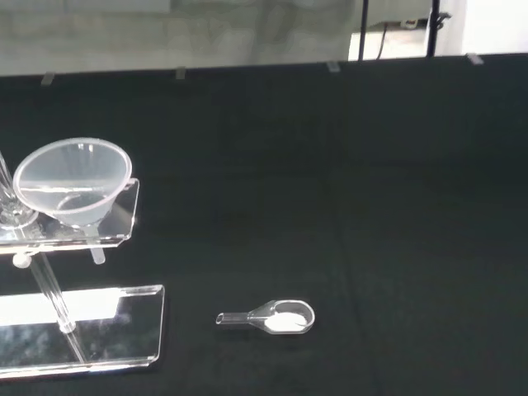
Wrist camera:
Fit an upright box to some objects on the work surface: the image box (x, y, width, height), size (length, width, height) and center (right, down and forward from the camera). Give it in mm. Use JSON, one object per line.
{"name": "clear glass weighing scoop", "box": [216, 299, 99, 35], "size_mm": [105, 29, 26], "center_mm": [3, 131, 545]}

